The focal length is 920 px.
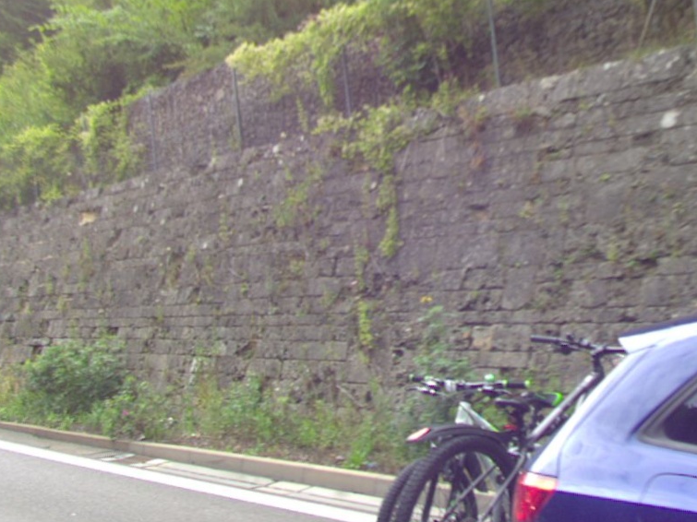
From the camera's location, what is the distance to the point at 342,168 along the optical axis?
37.3 feet

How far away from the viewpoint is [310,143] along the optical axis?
11924mm

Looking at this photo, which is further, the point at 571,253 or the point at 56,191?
the point at 56,191

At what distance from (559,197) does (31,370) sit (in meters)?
9.25

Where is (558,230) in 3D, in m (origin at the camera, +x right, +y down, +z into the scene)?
(1.98, -0.29, 8.57)

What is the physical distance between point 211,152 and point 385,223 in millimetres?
5502

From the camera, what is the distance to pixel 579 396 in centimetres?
261

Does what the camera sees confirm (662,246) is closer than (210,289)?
Yes

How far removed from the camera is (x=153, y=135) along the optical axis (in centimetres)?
1735

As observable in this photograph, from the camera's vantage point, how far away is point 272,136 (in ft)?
45.8

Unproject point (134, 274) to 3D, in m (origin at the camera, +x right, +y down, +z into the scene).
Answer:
(-3.27, 0.22, 14.57)

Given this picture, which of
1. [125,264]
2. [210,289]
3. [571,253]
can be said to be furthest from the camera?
[125,264]

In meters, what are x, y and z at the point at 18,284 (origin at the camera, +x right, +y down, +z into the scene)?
(-6.19, 0.45, 18.11)

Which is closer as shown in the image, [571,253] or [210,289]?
[571,253]

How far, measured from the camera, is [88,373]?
13.4 metres

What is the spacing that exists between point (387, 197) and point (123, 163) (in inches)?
306

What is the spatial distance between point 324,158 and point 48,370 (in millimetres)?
5806

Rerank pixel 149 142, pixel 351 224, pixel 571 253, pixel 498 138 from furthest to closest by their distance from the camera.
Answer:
1. pixel 149 142
2. pixel 351 224
3. pixel 498 138
4. pixel 571 253

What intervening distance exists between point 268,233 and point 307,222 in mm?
828

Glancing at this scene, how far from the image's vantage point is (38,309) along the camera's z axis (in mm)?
16961

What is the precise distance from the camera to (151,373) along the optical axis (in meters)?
13.3

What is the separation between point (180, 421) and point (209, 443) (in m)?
1.24

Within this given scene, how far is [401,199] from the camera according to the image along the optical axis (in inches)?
407
